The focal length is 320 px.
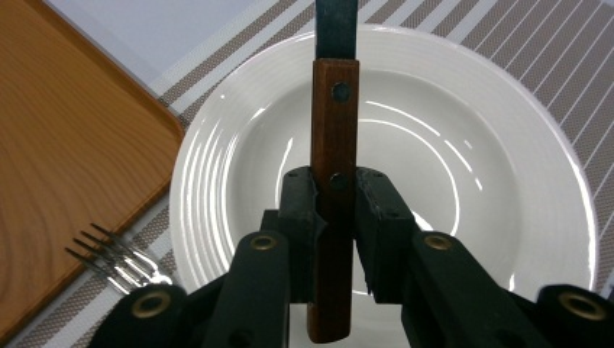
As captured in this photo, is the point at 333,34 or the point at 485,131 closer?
the point at 333,34

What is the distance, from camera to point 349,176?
0.085m

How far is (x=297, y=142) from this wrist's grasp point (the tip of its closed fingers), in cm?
9.0

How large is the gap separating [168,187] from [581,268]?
0.217m

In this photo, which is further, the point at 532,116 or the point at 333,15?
the point at 532,116

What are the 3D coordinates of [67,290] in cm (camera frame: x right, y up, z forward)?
(-13.5, -6.6, 17.6)

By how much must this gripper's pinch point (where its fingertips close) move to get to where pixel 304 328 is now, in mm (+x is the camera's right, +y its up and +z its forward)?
(-10, -64, 30)

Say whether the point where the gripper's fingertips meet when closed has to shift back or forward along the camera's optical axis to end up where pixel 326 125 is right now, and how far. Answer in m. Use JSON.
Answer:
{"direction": "back", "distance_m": 0.032}

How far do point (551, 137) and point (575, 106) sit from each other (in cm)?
7.5

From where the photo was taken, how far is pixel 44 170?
200 millimetres

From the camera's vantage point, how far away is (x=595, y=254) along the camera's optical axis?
146mm

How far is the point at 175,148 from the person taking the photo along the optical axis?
0.204 m

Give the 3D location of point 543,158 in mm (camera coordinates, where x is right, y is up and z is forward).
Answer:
(128, 8, 168)

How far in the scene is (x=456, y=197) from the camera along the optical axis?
7.25 inches

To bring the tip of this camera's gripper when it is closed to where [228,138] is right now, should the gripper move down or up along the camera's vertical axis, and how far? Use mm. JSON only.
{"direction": "up", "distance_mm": 26}

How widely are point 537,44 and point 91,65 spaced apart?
0.335 meters

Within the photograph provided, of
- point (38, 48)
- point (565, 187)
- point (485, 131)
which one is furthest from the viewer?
point (38, 48)

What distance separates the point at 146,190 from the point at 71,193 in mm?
47

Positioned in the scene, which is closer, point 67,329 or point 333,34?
point 333,34

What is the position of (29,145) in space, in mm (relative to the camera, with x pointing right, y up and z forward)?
(-183, 18, 207)

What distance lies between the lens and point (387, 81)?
20.0cm

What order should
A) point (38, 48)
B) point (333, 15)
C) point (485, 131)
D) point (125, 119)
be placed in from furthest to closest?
point (38, 48)
point (125, 119)
point (485, 131)
point (333, 15)

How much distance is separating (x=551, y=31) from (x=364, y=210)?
0.870 feet

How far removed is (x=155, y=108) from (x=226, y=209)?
95 millimetres

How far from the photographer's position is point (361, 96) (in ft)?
0.667

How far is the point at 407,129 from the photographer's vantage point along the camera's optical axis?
202 millimetres

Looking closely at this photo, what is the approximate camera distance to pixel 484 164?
18.2 cm
